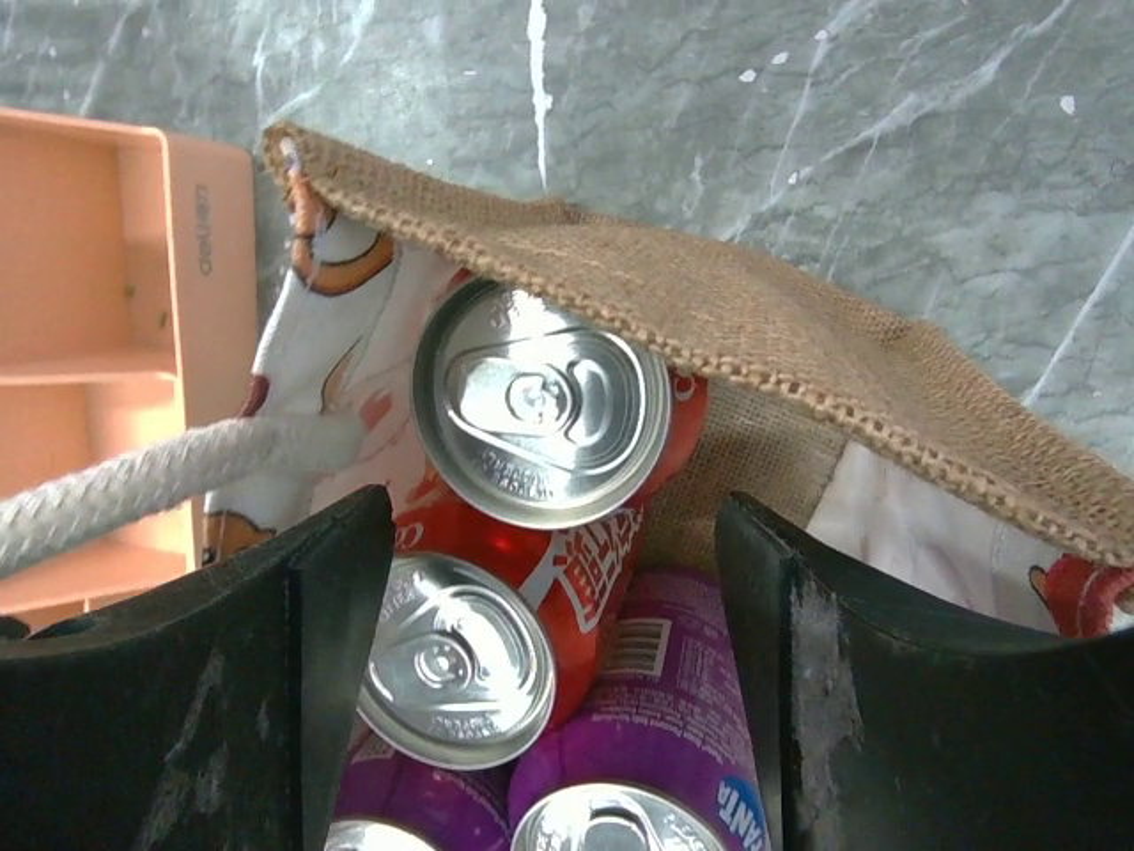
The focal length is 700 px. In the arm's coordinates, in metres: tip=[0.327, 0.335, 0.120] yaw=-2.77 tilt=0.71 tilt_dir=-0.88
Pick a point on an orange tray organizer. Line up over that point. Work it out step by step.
Orange tray organizer: pixel (128, 226)
Going straight down, the gripper lands at: (565, 499)
Error right in the picture ~ -0.214 m
Error up in the picture ~ 0.065 m
Picture right, in the arm's axes = (cos(yaw), sin(yaw)) = (cos(-2.77), sin(-2.77)) = (-0.932, -0.363)
Picture up, in the arm's axes = (-sin(yaw), cos(yaw)) = (0.363, -0.932)
Move = error right * picture right + error up * picture up = -0.214 * (-0.932, -0.363) + 0.065 * (0.363, -0.932) = (0.223, 0.017) m
Target = tip + move = (0.327, 0.335) + (0.223, 0.017) = (0.550, 0.352) m
Length of the move = sqrt(0.223**2 + 0.017**2) = 0.224 m
Lined up before the move (within 0.02 m)? 0.224 >= 0.02, so no
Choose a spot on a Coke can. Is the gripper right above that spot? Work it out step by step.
Coke can: pixel (550, 421)
Going straight down, the gripper lands at: (565, 499)
Error right in the picture ~ -0.001 m
Error up in the picture ~ 0.019 m
Picture right, in the arm's axes = (cos(yaw), sin(yaw)) = (cos(-2.77), sin(-2.77)) = (-0.932, -0.363)
Picture up, in the arm's axes = (-sin(yaw), cos(yaw)) = (0.363, -0.932)
Move = error right * picture right + error up * picture up = -0.001 * (-0.932, -0.363) + 0.019 * (0.363, -0.932) = (0.008, -0.017) m
Target = tip + move = (0.327, 0.335) + (0.008, -0.017) = (0.335, 0.318) m
Length of the move = sqrt(0.008**2 + (-0.017)**2) = 0.019 m
Lined up (within 0.02 m)? 0.019 < 0.02, so yes
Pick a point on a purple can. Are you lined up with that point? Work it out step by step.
Purple can: pixel (651, 770)
Going straight down, the gripper lands at: (565, 499)
Error right in the picture ~ 0.020 m
Error up in the picture ~ -0.062 m
Picture right, in the arm's axes = (cos(yaw), sin(yaw)) = (cos(-2.77), sin(-2.77)) = (-0.932, -0.363)
Picture up, in the arm's axes = (-sin(yaw), cos(yaw)) = (0.363, -0.932)
Move = error right * picture right + error up * picture up = 0.020 * (-0.932, -0.363) + (-0.062) * (0.363, -0.932) = (-0.041, 0.051) m
Target = tip + move = (0.327, 0.335) + (-0.041, 0.051) = (0.286, 0.386) m
Length of the move = sqrt((-0.041)**2 + 0.051**2) = 0.065 m
Lined up (within 0.02 m)? 0.065 >= 0.02, so no
